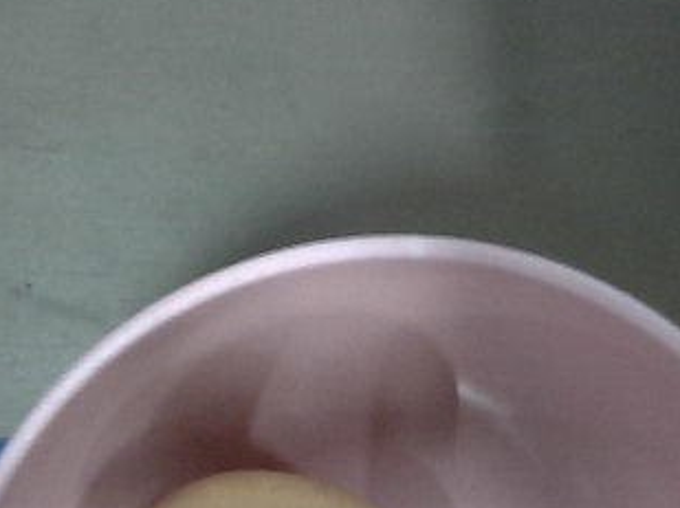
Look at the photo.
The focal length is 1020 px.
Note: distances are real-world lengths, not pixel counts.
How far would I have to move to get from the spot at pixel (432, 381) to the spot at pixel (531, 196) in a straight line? Around 41 mm
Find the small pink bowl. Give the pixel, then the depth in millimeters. (661, 416), 163 mm
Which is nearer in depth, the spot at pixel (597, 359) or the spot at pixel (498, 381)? The spot at pixel (597, 359)
